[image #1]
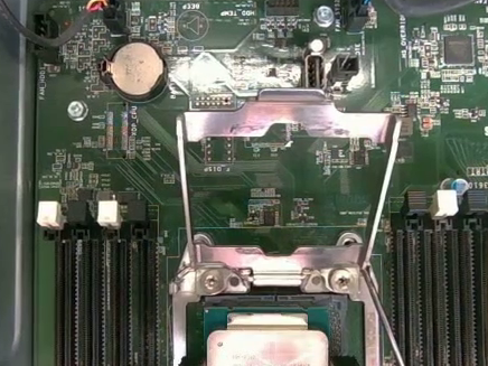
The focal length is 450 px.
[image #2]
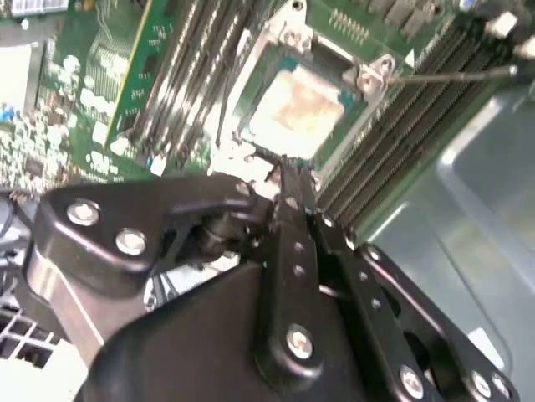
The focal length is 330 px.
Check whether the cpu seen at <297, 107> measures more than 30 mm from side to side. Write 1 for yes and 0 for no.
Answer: 1
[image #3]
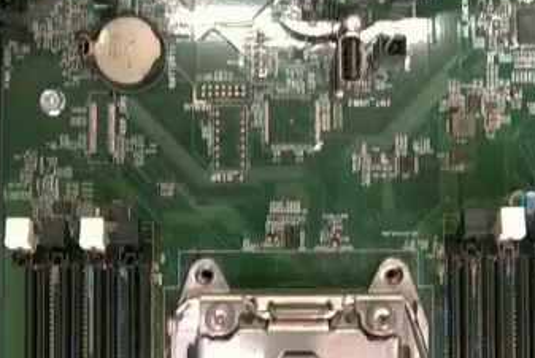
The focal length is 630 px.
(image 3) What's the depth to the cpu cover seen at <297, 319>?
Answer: 181 mm
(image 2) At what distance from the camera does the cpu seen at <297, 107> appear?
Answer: 182 mm
